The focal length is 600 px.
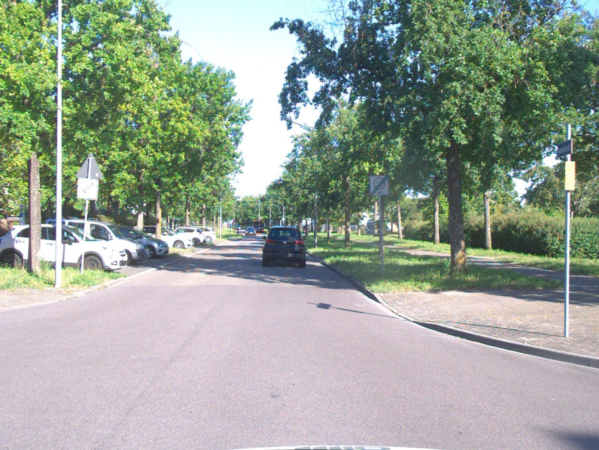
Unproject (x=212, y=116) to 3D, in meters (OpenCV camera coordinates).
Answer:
(-4.85, -5.74, 33.73)

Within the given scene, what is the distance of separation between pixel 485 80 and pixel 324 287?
6.84 metres

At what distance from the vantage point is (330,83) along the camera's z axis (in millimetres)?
19362

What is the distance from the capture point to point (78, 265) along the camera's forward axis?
783 inches

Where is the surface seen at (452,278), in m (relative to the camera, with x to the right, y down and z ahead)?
(4.05, 1.34, 15.87)

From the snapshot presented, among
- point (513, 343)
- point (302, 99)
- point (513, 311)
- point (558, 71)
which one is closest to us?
point (513, 343)

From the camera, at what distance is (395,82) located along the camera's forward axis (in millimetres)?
18756

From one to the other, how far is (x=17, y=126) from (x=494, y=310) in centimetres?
1279

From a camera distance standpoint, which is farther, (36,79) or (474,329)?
(36,79)

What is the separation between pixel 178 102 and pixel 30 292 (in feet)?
54.9

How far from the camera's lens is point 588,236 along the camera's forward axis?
31.9 m

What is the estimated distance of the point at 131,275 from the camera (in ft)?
67.9

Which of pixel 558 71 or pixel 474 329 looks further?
pixel 558 71

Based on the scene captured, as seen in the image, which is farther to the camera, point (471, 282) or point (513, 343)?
point (471, 282)

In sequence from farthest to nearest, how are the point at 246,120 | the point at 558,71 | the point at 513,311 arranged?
the point at 246,120 > the point at 558,71 > the point at 513,311

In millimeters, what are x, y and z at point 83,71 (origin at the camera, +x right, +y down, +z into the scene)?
(-5633, -3813, 15841)

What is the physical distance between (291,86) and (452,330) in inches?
431

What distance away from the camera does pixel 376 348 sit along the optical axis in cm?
826

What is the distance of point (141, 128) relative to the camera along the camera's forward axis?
3277 cm

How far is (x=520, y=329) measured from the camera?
9.50 m

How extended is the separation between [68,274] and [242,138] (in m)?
16.7

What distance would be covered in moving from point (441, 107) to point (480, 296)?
4.21 m

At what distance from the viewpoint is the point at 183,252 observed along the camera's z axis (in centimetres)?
3731
